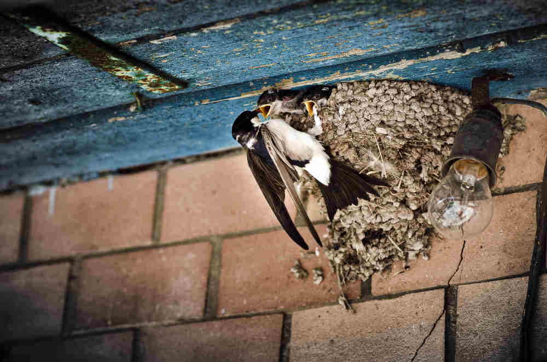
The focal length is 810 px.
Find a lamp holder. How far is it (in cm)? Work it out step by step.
Location: (478, 131)
Opposite edges: (488, 76), (490, 187)
Size in the image = sqrt((490 - 488)**2 + (187 - 76)**2) = 111 px
Real size ~ 8.8 cm
Distance from the camera = focal length * real size / size in the image = 810 * 8.8 / 111 = 64.2 cm
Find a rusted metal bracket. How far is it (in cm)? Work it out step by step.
Location: (97, 51)
Opposite edges: (6, 15), (182, 88)
Size in the image = sqrt((182 - 6)**2 + (88 - 15)**2) = 191 px
Real size ~ 15.5 cm
Distance from the camera = focal length * real size / size in the image = 810 * 15.5 / 191 = 65.7 cm
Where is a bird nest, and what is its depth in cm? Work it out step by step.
Location: (394, 157)
Opposite edges: (354, 279), (412, 82)
Size in the image = sqrt((412 - 354)**2 + (279 - 82)**2) = 205 px
Real size ~ 18.9 cm
Distance from the camera = focal length * real size / size in the image = 810 * 18.9 / 205 = 74.7 cm
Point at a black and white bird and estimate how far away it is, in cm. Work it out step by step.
Location: (287, 167)
Opposite edges: (233, 125), (348, 205)
Size in the image = sqrt((348 - 233)**2 + (205 - 125)**2) = 140 px
Real size ~ 13.1 cm
Distance from the camera = focal length * real size / size in the image = 810 * 13.1 / 140 = 75.8 cm
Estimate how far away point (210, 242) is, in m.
0.879
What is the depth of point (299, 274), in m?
0.815
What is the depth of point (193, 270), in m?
0.879
